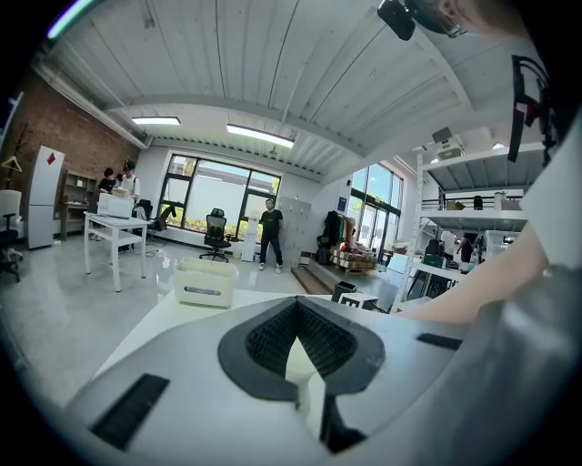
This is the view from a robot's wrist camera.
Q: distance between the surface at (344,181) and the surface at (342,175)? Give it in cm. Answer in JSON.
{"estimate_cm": 136}
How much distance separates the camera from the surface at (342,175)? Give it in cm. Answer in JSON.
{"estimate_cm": 313}
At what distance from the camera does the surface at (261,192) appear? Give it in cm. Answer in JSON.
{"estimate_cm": 383}
